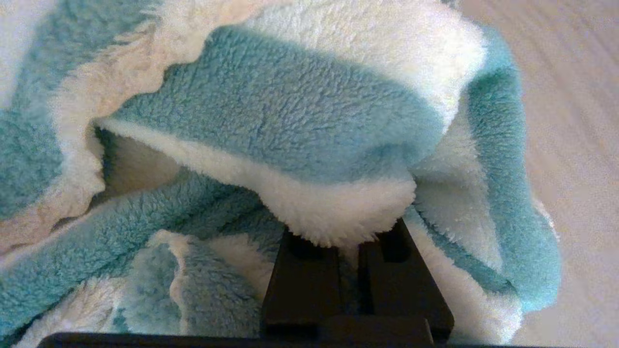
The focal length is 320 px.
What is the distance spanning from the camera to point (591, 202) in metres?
0.171

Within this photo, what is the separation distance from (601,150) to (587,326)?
0.098m

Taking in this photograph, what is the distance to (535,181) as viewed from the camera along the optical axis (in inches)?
6.66

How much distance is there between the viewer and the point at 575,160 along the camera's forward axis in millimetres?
176

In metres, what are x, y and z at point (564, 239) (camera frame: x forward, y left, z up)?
(0.163, -0.132, -0.033)

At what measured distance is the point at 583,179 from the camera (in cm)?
17.4

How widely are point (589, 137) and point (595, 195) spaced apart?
0.114ft

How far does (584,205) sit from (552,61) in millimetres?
90

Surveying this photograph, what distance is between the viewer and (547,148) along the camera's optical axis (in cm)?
17.6

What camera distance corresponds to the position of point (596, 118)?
18.6 cm

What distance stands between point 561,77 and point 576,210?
0.082m

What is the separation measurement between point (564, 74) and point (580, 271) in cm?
11.7

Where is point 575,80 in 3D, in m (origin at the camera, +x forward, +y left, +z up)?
(0.191, -0.161, 0.059)

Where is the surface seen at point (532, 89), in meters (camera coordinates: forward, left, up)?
(0.184, -0.131, 0.052)

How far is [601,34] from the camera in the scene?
20.3 centimetres

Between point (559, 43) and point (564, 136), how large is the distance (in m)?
0.064

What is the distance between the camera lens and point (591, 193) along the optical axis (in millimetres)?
172

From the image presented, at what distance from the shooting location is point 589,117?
0.185 meters
